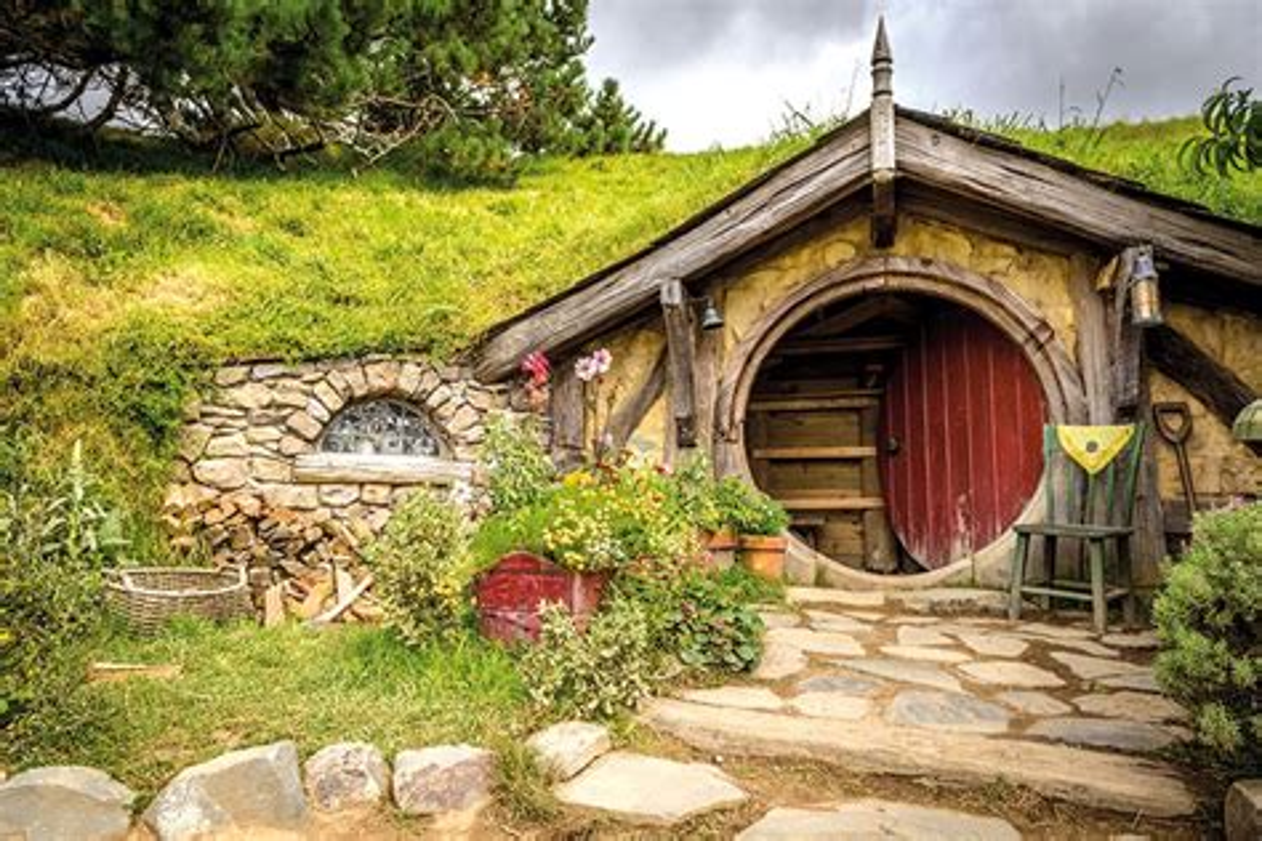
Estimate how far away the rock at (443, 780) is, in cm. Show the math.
Endpoints: (391, 780), (495, 780)
Physical size: about 32.4 cm
Size in pixels = 495 - 391 = 104 px
Focal length: about 840 px
Depth = focal length * physical size / size in pixels = 840 * 32.4 / 104 = 261.7 cm
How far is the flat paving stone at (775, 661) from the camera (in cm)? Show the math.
Endpoints: (757, 664), (806, 664)
Physical size: about 21.5 cm
Size in pixels = 806 - 757 = 49 px
Depth = focal length * physical size / size in pixels = 840 * 21.5 / 49 = 368.6 cm
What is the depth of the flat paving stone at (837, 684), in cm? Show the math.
Endpoints: (797, 683), (879, 689)
Physical size: about 32.7 cm
Size in pixels = sqrt((879 - 797)^2 + (689 - 683)^2) = 82 px
Depth = focal length * physical size / size in pixels = 840 * 32.7 / 82 = 335.0 cm
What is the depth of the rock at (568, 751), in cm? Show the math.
Endpoints: (539, 769), (606, 727)
Physical size: about 25.8 cm
Size in pixels = sqrt((606 - 539)^2 + (769 - 727)^2) = 79 px
Depth = focal length * physical size / size in pixels = 840 * 25.8 / 79 = 274.3 cm
